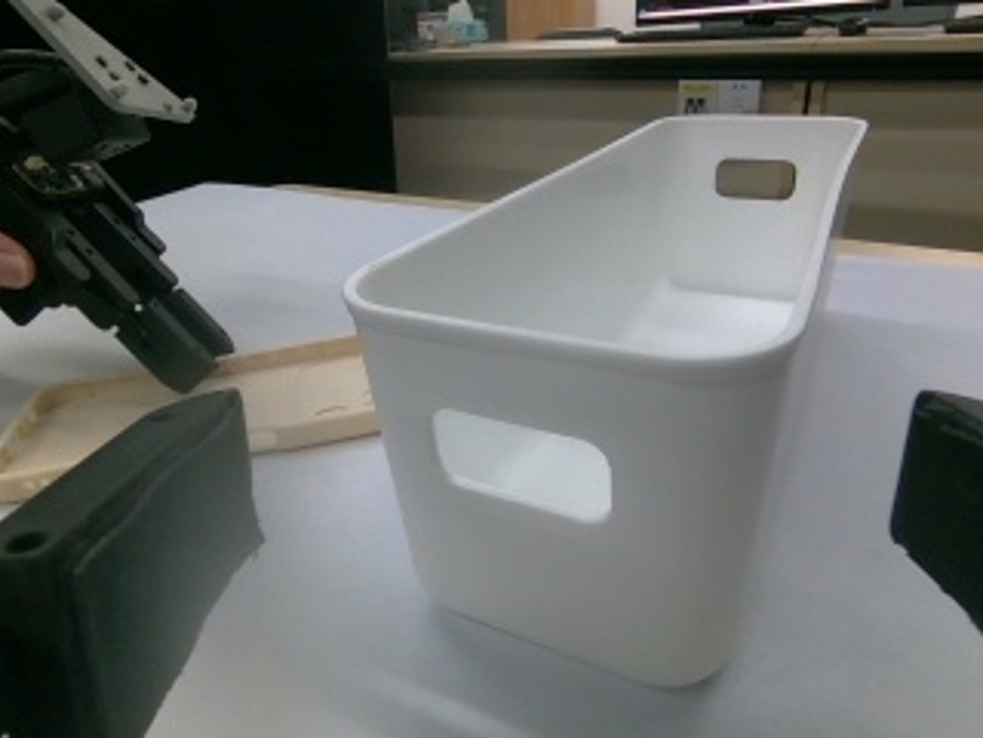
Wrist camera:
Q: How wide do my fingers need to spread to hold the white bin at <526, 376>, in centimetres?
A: ~8.9 cm.
